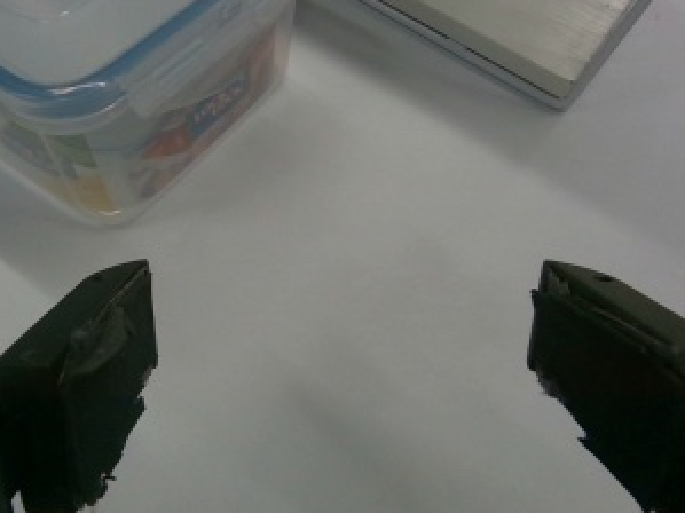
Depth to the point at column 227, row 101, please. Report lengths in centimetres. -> 18.3 centimetres
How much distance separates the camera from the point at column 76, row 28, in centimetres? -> 12.6 centimetres
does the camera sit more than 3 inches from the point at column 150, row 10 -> yes
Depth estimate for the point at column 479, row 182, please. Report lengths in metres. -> 0.213 metres
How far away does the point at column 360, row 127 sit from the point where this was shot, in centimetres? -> 21.7 centimetres
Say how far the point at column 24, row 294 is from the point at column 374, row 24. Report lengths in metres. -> 0.200 metres
